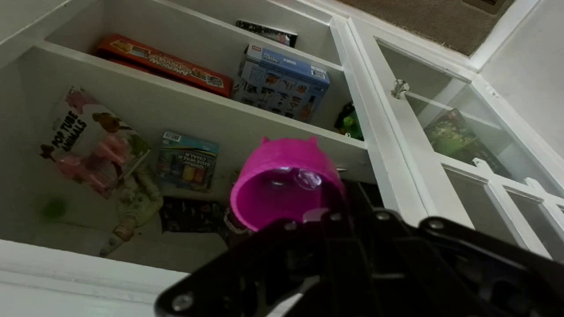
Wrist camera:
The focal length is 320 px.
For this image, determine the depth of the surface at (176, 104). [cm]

49.2 centimetres

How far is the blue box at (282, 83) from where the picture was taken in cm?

72.6 centimetres

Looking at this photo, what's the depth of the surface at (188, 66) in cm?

73.2 centimetres

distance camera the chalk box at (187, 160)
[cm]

53.1 centimetres

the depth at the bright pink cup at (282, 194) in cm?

19.4 centimetres

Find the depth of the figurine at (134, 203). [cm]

55.6 centimetres

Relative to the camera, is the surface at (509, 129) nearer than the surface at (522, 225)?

no

